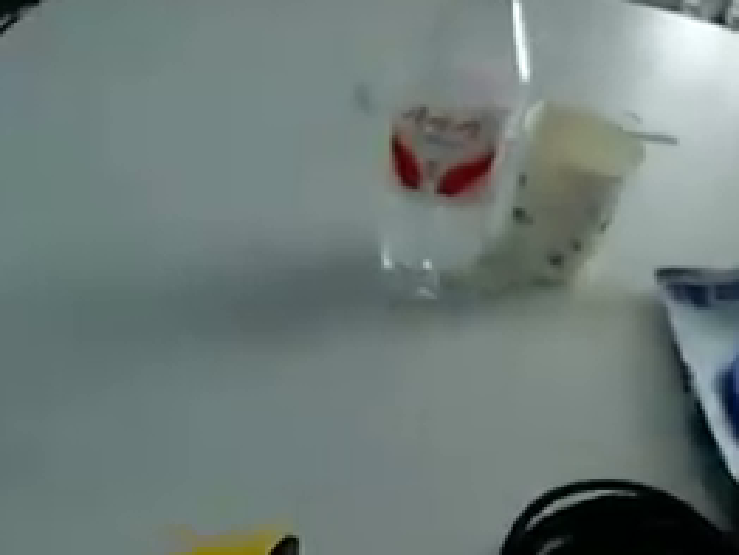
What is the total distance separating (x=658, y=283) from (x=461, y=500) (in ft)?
0.600

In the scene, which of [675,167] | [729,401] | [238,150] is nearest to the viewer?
[729,401]

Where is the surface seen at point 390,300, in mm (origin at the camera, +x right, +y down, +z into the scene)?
(11, 11, 303)

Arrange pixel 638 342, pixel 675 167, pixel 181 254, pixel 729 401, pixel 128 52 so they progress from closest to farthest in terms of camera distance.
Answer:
pixel 729 401, pixel 638 342, pixel 181 254, pixel 675 167, pixel 128 52

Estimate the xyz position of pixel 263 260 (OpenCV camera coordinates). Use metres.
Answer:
(-0.057, -0.009, 0.318)

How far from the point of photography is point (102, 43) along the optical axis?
541 mm

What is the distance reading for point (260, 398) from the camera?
25.2 cm

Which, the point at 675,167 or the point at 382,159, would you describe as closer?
the point at 382,159

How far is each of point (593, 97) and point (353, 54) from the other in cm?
23.9

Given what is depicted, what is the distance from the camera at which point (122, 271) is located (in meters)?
0.304

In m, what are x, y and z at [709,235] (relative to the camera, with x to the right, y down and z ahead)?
(0.240, -0.032, 0.376)

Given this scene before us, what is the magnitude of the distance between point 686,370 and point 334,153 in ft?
0.868

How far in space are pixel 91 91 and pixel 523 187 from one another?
382mm

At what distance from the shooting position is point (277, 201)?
358 mm

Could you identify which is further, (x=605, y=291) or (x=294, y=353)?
(x=605, y=291)

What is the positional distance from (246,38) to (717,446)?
21.26 inches

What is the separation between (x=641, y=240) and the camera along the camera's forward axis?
0.362 m

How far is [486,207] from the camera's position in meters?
0.269

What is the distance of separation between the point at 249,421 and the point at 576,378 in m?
0.152

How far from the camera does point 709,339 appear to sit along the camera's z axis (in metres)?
0.288

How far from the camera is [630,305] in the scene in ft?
1.023

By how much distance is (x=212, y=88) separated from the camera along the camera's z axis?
469 millimetres
